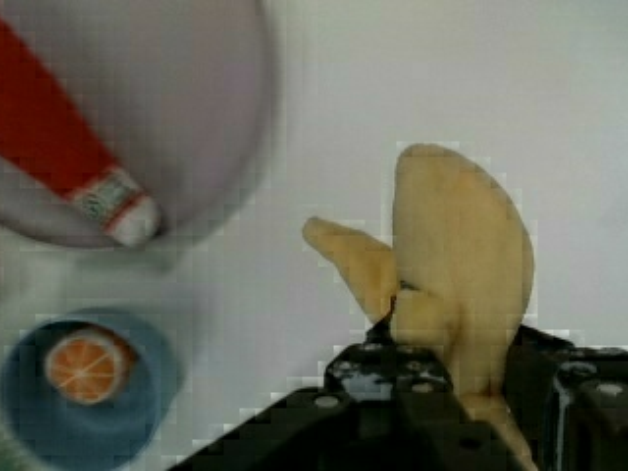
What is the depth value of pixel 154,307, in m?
0.393
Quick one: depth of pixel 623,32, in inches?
15.2
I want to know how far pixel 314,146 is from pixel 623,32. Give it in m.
0.212
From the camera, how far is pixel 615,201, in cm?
39.0
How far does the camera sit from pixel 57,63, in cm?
38.5
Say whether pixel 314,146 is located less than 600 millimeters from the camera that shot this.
Yes.
